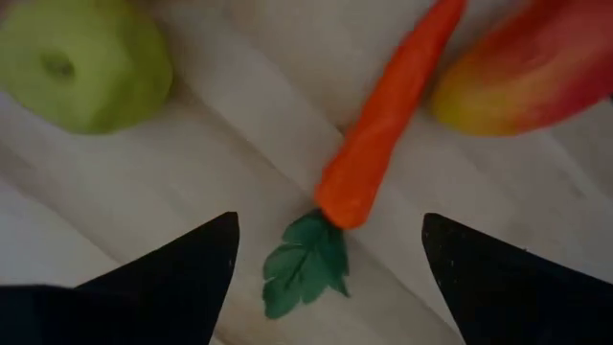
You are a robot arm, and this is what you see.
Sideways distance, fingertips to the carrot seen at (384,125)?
right: 1.3 inches

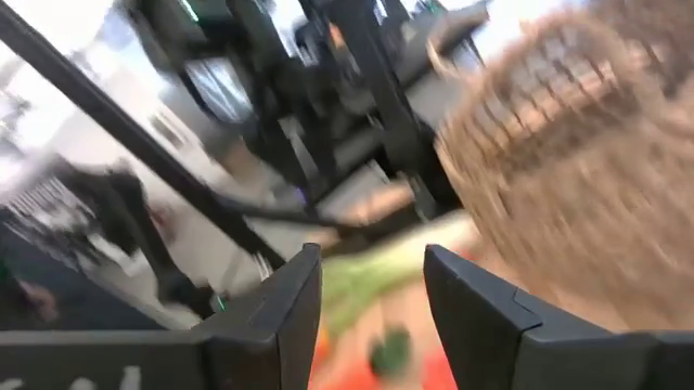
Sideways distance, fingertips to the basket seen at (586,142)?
right: 6.0 inches

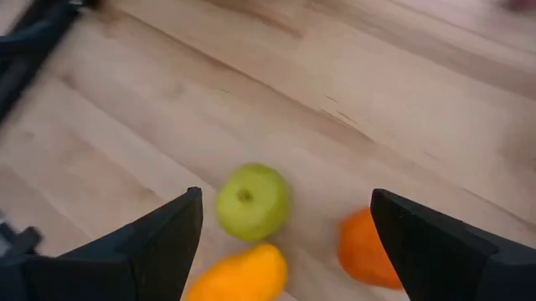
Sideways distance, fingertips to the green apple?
left: 0.9 inches

